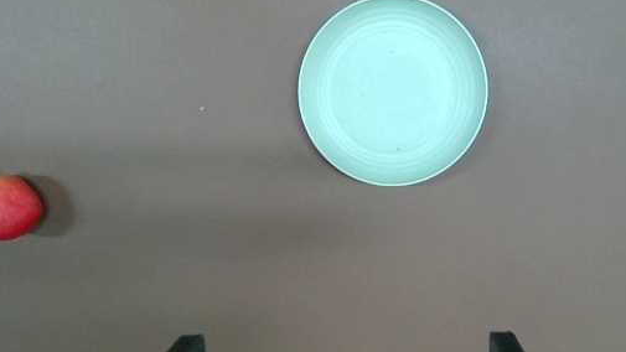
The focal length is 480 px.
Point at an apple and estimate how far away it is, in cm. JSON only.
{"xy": [11, 208], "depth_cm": 56.4}
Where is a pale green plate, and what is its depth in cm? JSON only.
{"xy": [392, 73], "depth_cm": 58.6}
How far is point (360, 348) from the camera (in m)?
0.646
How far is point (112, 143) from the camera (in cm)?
60.7
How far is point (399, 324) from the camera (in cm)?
64.1
